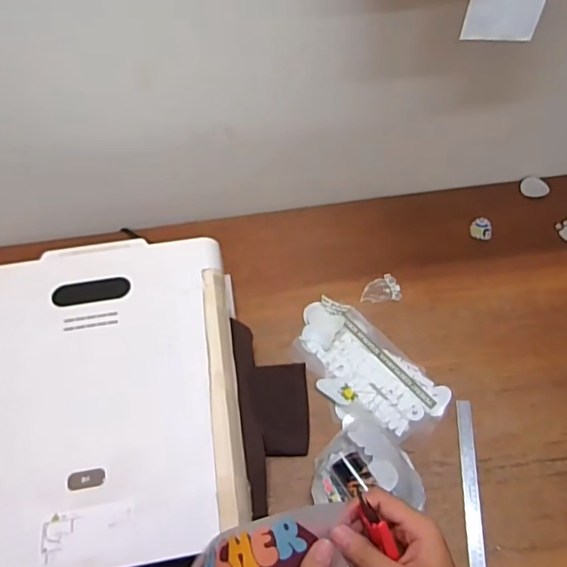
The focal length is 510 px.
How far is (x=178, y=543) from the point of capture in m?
0.64

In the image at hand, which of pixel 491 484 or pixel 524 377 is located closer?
pixel 491 484

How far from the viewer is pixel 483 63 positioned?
3.261 feet

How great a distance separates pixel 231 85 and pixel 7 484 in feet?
2.65

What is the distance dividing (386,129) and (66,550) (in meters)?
0.94

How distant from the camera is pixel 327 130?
1085 millimetres

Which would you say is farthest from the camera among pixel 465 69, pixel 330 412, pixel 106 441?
pixel 465 69

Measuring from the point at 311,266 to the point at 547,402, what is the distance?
53.3 centimetres

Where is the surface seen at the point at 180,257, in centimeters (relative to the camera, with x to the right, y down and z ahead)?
(-16.8, -3.9, 87.7)

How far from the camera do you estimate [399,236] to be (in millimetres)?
1105

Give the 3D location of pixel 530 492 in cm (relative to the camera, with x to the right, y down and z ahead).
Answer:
(42.0, 35.5, 79.3)

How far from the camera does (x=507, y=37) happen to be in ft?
1.79

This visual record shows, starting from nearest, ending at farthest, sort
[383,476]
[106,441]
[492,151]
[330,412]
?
[106,441] < [383,476] < [330,412] < [492,151]

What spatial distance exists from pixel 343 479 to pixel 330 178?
2.129 ft

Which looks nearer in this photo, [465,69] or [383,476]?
[383,476]

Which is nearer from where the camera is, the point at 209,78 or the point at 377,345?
the point at 377,345

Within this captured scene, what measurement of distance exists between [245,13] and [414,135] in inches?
15.62

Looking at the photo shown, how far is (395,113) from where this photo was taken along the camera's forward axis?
1.06 meters

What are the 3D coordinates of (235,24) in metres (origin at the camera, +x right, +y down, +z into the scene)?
(-0.082, -0.466, 0.995)

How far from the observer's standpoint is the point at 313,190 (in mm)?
1157

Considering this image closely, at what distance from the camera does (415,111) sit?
1.06m

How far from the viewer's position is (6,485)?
68.7 cm

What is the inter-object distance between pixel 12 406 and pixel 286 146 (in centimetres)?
71.2
